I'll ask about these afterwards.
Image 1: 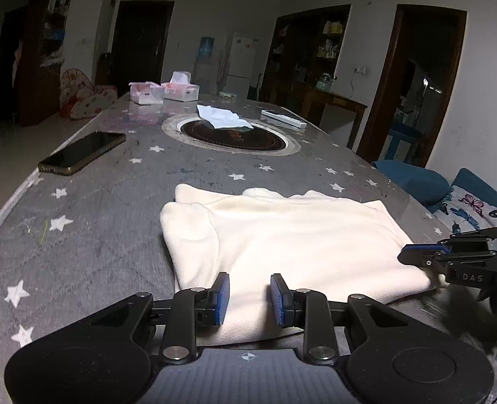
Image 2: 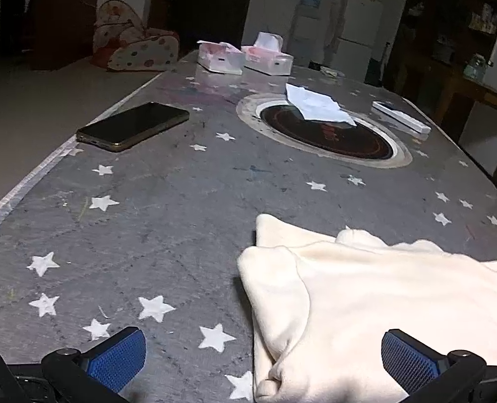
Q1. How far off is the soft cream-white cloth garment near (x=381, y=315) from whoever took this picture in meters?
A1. About 0.227 metres.

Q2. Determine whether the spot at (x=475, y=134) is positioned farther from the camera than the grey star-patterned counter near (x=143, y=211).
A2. Yep.

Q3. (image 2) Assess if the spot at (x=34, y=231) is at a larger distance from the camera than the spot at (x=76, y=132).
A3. Nope.

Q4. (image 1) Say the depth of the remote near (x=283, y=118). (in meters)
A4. About 0.766 metres.

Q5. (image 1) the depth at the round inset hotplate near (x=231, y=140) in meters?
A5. About 0.509 metres.

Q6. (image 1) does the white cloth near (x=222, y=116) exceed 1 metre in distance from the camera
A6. Nope.

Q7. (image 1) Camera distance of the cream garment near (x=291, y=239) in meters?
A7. About 0.208 metres.

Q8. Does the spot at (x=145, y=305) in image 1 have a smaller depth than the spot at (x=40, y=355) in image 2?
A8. Yep.

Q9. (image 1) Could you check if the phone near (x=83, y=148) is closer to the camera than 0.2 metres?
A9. Nope.

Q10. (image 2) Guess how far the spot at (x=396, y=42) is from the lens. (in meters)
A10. About 4.344 metres.

